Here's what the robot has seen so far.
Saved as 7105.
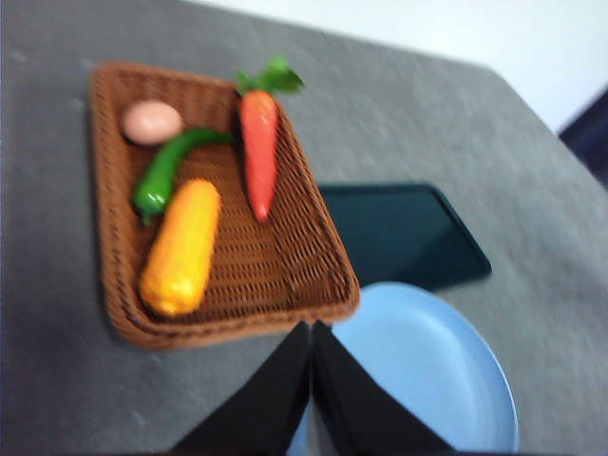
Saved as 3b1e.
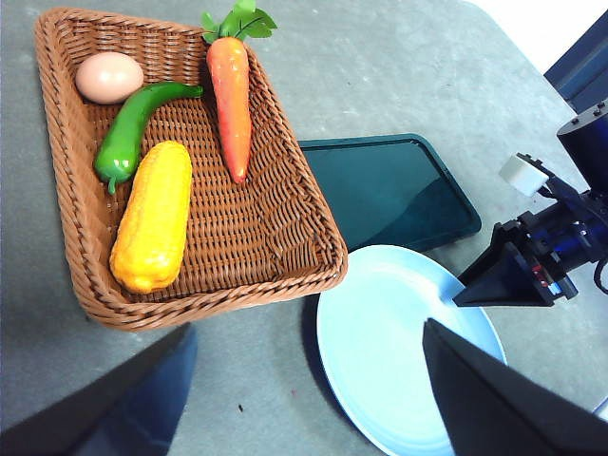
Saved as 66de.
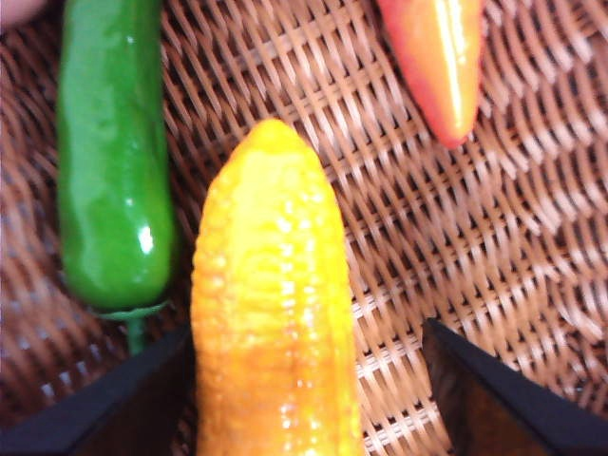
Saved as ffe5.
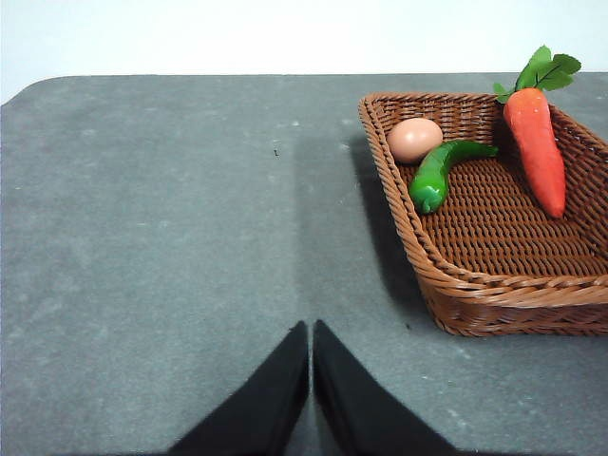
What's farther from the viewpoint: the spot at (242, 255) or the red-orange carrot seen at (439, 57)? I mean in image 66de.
The red-orange carrot seen at (439, 57).
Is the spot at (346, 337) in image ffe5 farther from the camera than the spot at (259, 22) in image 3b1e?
Nope.
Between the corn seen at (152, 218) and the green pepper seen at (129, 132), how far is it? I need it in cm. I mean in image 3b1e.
9.6 cm.
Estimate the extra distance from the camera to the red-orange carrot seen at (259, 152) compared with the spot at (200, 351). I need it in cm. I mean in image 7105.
9.8 cm.
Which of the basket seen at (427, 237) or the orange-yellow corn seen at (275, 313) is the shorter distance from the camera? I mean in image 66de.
The orange-yellow corn.
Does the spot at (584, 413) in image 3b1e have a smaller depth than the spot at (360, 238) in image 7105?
Yep.
